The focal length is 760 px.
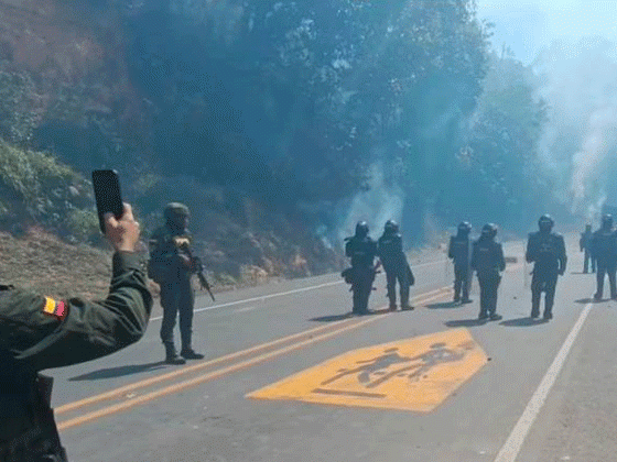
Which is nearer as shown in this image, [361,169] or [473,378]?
[473,378]

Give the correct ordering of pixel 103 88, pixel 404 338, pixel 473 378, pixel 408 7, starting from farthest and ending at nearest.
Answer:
pixel 408 7 > pixel 103 88 > pixel 404 338 > pixel 473 378

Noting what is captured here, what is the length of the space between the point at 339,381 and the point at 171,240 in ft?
8.95

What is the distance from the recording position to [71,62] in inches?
1086

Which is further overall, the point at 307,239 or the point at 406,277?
the point at 307,239

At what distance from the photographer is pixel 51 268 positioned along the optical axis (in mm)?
17860

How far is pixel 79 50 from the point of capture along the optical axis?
92.6ft

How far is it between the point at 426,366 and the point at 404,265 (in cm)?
604

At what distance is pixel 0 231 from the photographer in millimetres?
18883

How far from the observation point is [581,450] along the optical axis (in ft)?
18.2

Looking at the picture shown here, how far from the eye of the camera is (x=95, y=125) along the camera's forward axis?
997 inches

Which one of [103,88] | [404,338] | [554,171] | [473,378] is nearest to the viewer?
[473,378]

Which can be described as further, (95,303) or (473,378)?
(473,378)

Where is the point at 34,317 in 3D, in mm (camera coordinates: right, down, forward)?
(-728, 230, 2056)

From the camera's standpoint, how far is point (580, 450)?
5.55m

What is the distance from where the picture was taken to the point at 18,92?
23.0 meters

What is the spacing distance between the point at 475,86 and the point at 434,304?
28199 mm

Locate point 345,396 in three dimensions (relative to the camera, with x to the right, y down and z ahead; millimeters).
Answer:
(358, 1604, 7335)

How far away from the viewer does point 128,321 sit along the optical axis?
7.38ft

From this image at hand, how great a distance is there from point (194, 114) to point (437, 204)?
25748 mm

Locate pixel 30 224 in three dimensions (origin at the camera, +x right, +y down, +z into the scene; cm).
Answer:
(-708, -15, 1969)

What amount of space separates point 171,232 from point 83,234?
11.7m

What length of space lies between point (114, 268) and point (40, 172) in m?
20.1
